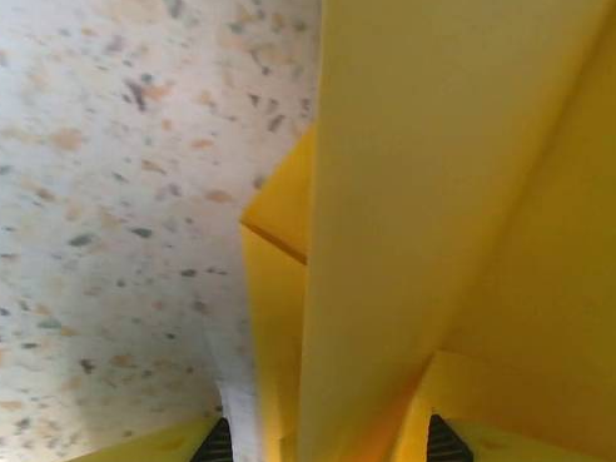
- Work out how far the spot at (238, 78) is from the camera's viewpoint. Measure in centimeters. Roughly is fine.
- Approximately 7 cm.
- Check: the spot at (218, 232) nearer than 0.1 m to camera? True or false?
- true
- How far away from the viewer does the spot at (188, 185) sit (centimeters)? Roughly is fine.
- It's 7 cm away.
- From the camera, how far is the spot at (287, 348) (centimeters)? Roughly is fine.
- Its depth is about 9 cm.
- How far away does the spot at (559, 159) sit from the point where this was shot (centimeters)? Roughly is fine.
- It's about 9 cm away.
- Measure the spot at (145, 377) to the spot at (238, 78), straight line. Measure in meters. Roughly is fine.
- Straight line: 0.05 m.
